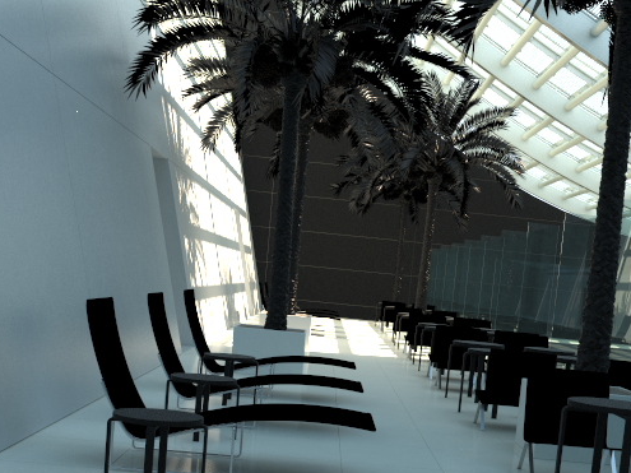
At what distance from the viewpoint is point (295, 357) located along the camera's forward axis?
13435 mm

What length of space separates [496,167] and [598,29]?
8.13 meters

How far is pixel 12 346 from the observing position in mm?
8701

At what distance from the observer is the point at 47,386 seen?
9517 mm

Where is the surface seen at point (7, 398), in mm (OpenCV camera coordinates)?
(-2285, 1205, 8327)

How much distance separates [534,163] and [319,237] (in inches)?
334

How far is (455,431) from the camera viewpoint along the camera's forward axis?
36.9 feet

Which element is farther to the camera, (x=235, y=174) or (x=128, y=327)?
(x=235, y=174)

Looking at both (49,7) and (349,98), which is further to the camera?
(349,98)

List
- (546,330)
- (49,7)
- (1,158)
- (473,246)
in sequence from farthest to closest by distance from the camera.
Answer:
(473,246) > (546,330) > (49,7) > (1,158)

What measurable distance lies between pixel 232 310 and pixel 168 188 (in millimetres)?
8781

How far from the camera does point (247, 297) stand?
117 feet

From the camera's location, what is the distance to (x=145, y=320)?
1505 centimetres

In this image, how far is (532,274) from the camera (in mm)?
18363

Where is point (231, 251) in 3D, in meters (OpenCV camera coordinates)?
(-2.26, 0.46, 30.69)

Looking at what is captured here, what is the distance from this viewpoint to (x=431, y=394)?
14955mm

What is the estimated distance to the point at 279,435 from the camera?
9930 millimetres

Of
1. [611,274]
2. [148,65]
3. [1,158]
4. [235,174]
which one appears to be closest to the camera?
[1,158]

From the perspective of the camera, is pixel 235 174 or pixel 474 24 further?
pixel 235 174

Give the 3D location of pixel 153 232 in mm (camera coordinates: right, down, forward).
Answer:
(-2397, -22, 17004)

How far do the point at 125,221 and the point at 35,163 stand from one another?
430cm

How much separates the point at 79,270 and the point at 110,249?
184 cm

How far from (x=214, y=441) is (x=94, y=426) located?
3.57 feet
